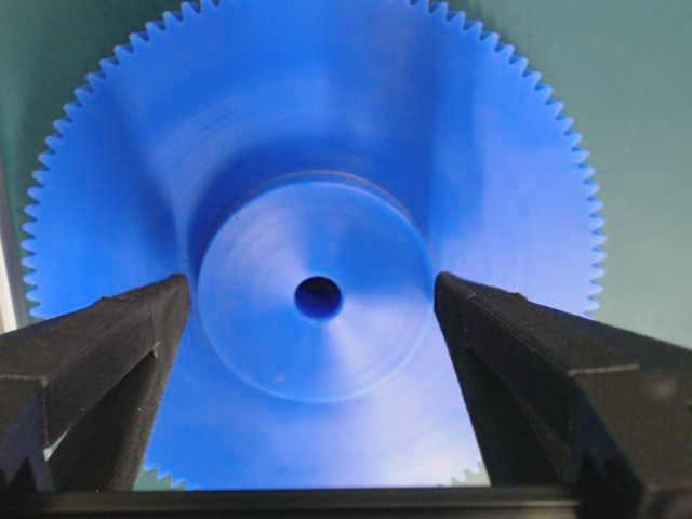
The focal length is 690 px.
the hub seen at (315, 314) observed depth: 17.6 cm.
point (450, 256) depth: 18.0 cm.
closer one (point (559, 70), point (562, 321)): Point (562, 321).
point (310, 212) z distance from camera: 16.7 cm.
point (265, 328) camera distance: 17.4 cm.
